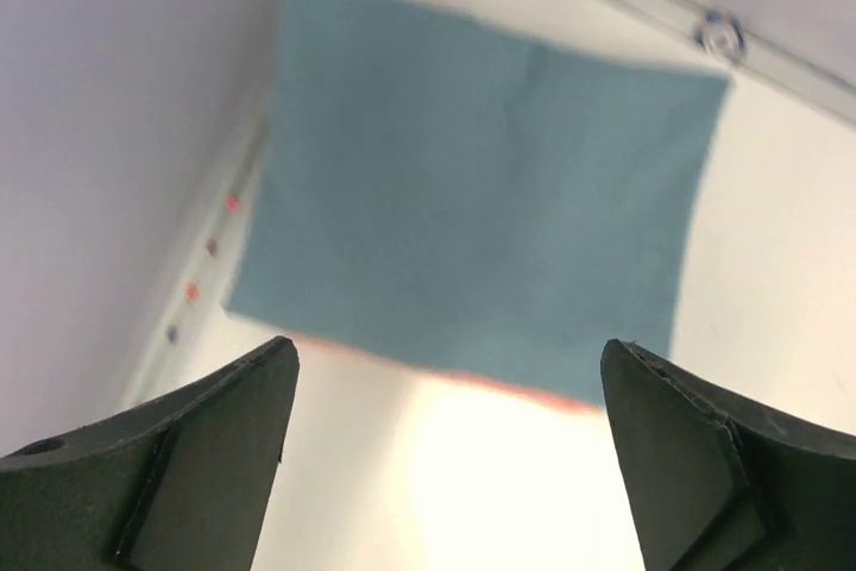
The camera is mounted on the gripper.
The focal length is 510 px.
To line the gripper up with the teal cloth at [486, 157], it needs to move 1.8 cm right.
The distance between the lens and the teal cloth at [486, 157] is 35.9 cm.
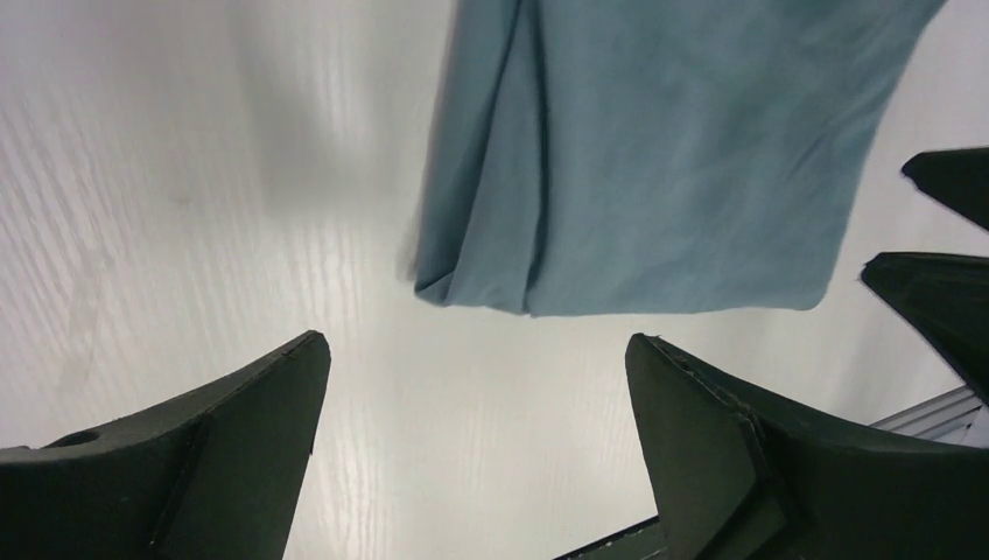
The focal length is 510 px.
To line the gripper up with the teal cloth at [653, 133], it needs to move 8.5 cm right.
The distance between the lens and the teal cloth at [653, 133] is 25.6 cm.
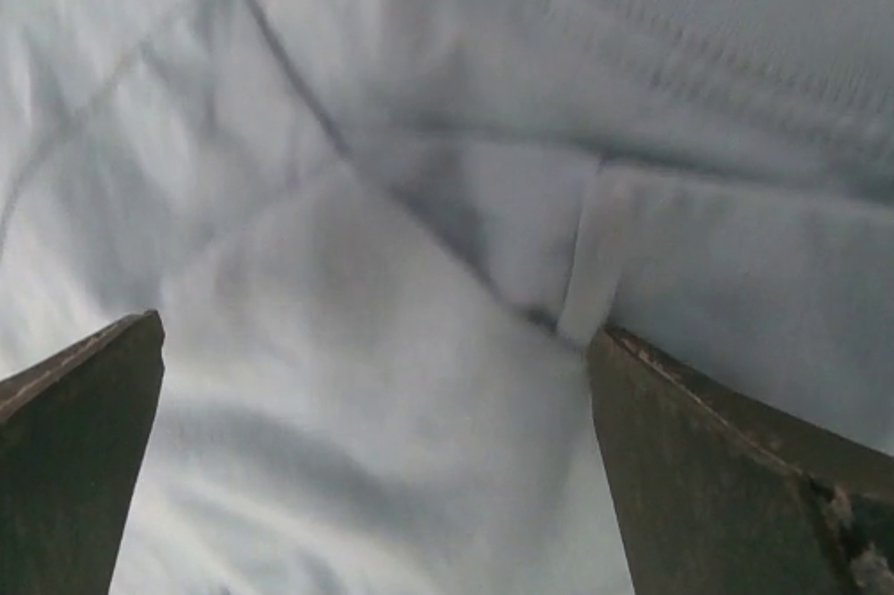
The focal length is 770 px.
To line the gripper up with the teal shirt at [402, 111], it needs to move 0.6 cm right.
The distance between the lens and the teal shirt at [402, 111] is 16.4 cm.
